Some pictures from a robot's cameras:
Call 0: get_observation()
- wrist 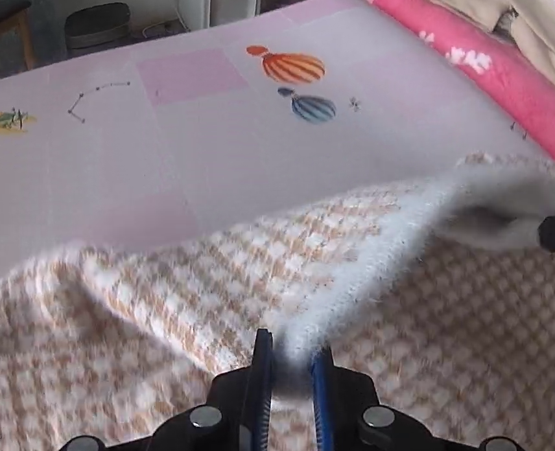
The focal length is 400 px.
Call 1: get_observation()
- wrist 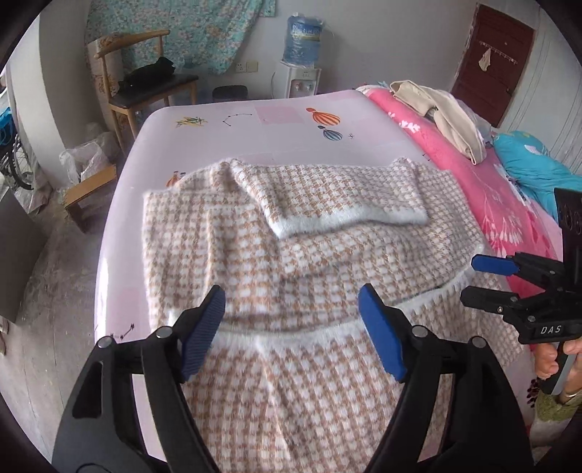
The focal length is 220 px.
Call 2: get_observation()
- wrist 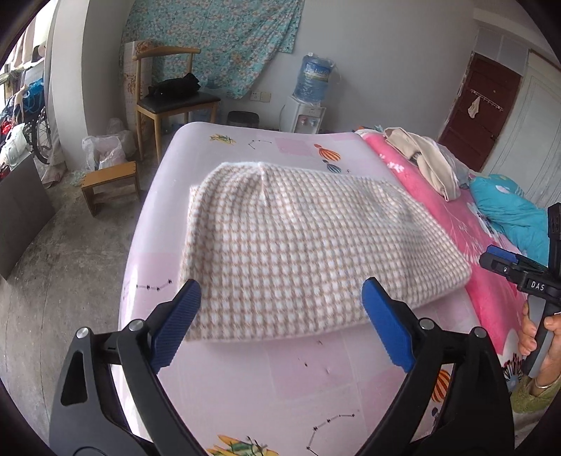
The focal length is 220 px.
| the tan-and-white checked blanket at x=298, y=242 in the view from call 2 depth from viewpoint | 25.9 centimeters |
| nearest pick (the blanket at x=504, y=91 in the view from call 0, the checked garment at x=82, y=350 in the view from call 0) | The checked garment |
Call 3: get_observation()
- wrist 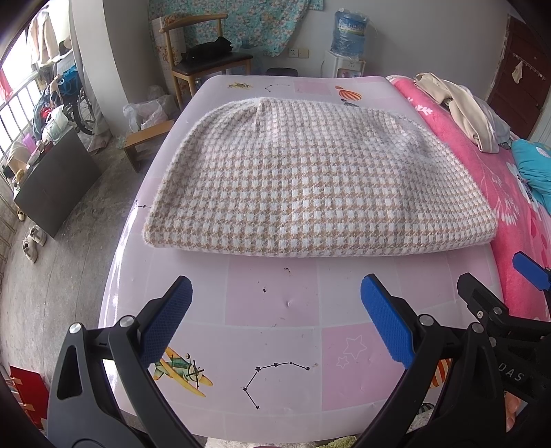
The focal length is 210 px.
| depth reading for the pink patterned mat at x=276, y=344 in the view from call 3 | 18.3 centimeters |
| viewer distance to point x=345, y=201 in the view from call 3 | 21.2 centimeters |
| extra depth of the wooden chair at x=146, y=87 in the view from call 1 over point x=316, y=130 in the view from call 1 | 29.3 centimeters |
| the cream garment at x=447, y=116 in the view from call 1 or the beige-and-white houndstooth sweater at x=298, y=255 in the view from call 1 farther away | The cream garment |
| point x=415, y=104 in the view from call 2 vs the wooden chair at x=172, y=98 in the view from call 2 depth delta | 97.0 centimeters |
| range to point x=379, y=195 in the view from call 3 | 21.1 centimeters |
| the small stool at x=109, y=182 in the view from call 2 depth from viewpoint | 72.9 centimeters |
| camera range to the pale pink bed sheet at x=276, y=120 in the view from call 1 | 42.8 centimeters |
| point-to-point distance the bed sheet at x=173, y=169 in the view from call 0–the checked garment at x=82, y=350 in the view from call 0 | 15.7 centimeters |
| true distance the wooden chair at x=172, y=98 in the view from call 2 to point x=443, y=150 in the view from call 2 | 136.9 centimeters |
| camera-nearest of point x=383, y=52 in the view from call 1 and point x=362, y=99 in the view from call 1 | Point x=362, y=99 in the view from call 1 |
